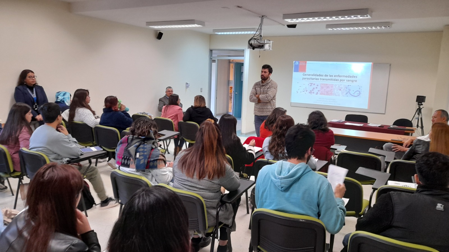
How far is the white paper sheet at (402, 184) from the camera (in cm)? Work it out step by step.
Edge pixels: (387, 182), (417, 186)
True size ≈ 24.9 cm
Apparent size = √((417 - 387)² + (186 - 182)²) = 30 px
Focal length ≈ 300 px
Distance = focal length × true size / apparent size = 300 × 24.9 / 30 = 249.0 cm
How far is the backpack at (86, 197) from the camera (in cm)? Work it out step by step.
Edge pixels: (87, 183), (80, 210)
True size ≈ 22.8 cm
Apparent size = √((87 - 80)² + (210 - 183)²) = 28 px
Distance = focal length × true size / apparent size = 300 × 22.8 / 28 = 244.3 cm
